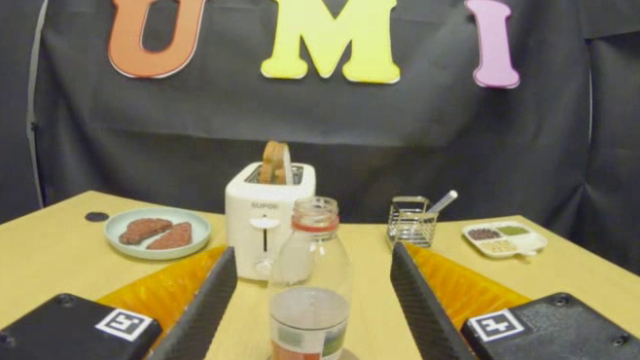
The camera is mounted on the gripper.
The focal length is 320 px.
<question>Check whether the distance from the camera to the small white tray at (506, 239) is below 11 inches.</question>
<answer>nope</answer>
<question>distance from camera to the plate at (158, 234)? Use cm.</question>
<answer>53.6 centimetres</answer>
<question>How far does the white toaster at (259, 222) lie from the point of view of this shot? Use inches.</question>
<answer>16.2 inches</answer>
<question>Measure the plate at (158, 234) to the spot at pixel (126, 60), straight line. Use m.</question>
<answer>0.546 metres</answer>
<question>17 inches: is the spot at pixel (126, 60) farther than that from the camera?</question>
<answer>yep</answer>
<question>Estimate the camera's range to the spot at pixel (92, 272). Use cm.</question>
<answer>37.5 centimetres</answer>
